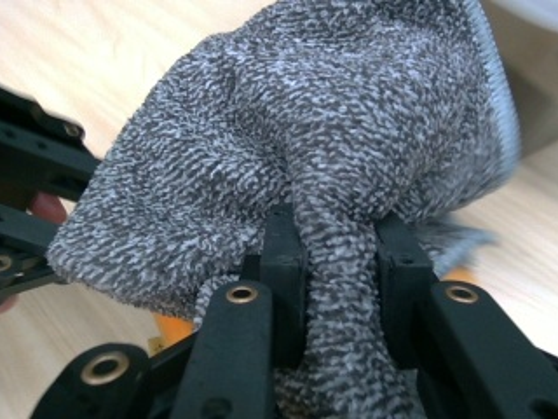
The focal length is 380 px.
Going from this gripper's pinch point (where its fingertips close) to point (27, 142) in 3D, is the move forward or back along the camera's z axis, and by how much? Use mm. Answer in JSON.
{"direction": "forward", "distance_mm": 33}

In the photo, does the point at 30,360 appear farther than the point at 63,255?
Yes

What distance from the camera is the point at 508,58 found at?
7.33 inches

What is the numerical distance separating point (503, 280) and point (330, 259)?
0.189 m

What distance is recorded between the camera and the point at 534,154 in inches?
10.61

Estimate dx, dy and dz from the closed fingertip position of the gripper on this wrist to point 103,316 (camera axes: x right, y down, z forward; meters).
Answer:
(-0.112, 0.054, 0.104)

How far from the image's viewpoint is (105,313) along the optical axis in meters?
0.217

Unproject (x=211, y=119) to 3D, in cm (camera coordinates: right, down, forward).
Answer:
(-1.7, -2.3, 9.8)

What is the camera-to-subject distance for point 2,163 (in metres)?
0.144

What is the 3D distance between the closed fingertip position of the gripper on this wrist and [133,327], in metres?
0.149

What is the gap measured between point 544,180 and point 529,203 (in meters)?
0.026

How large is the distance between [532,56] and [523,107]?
32mm

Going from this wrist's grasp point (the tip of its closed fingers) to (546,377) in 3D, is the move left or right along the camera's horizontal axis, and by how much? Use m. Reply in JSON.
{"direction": "right", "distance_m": 0.021}

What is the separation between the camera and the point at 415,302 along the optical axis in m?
0.074

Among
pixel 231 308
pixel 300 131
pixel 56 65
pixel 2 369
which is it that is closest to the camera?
pixel 231 308

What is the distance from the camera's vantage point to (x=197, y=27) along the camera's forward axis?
36.1 cm

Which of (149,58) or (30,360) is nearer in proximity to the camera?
(30,360)

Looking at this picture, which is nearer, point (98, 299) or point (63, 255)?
point (63, 255)

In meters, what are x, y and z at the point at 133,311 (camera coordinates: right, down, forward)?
(-0.082, 0.058, 0.217)

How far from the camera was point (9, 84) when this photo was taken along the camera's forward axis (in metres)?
0.325

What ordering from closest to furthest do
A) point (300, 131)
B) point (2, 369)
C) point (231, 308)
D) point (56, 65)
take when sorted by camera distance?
point (231, 308) < point (300, 131) < point (2, 369) < point (56, 65)

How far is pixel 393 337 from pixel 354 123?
0.046 m

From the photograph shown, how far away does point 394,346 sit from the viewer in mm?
75

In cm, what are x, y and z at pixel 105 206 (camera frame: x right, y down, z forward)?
(-4.3, -0.1, 9.5)

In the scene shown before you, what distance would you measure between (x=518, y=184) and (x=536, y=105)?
0.239 feet

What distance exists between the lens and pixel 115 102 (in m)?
0.308
